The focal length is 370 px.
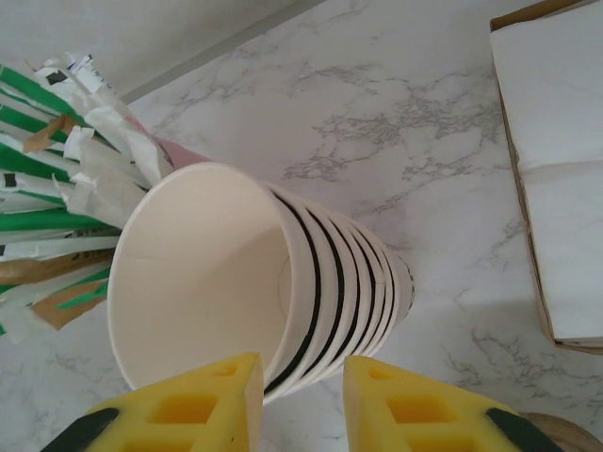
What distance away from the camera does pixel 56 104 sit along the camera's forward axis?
195mm

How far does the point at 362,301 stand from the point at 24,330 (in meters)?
0.147

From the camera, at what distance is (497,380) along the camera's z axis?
0.851 ft

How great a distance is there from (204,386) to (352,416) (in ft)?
0.105

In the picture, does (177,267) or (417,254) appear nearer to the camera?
(177,267)

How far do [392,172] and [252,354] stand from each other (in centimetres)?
25.6

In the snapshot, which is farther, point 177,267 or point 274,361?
point 177,267

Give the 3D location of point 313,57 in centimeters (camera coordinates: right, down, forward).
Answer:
(1.2, -17.0, 36.9)

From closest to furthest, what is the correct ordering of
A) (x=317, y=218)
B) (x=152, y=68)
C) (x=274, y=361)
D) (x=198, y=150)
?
(x=274, y=361) → (x=317, y=218) → (x=198, y=150) → (x=152, y=68)

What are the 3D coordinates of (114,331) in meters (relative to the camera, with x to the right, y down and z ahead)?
(-0.073, 0.040, 0.144)

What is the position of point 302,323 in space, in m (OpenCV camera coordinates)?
(0.000, 0.029, 0.115)

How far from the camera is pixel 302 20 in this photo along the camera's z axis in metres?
0.380

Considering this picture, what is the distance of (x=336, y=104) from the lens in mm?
349

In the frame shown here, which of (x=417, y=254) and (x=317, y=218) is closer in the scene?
(x=317, y=218)

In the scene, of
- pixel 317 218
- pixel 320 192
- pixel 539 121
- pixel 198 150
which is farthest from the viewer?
pixel 198 150

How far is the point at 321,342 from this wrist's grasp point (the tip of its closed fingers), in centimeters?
3.6

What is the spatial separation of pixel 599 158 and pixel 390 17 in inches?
8.47

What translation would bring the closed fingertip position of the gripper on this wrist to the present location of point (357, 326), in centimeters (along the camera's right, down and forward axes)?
(2.3, 0.5, 6.2)

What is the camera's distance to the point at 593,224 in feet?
0.678

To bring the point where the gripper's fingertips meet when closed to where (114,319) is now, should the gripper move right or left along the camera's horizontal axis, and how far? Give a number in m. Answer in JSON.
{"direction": "left", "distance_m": 0.074}

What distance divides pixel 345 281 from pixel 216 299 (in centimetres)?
6.6

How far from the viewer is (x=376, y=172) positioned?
32.2cm

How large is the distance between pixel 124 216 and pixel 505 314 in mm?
253

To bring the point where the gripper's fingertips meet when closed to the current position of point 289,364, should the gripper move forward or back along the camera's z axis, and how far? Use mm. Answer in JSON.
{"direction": "forward", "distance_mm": 23}

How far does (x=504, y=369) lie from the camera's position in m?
0.258

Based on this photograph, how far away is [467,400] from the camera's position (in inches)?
2.64

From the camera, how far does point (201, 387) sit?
0.237 feet
